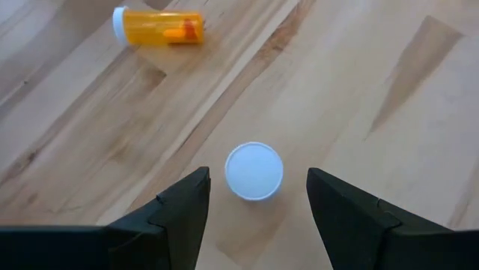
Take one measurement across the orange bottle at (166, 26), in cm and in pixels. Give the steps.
Physical size ≈ 6.5 cm
Edge pixels: (112, 24), (203, 29)
Apparent size = sqrt((203 - 112)^2 + (29 - 24)^2) = 91 px
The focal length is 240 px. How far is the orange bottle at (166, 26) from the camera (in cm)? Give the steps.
Distance = focal length * physical size / apparent size = 240 * 6.5 / 91 = 17.1 cm
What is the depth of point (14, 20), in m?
0.205
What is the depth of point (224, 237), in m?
0.162
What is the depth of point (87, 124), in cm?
18.2
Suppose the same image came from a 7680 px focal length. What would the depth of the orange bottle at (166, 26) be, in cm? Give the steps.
Distance = focal length * physical size / apparent size = 7680 * 6.5 / 91 = 548.6 cm
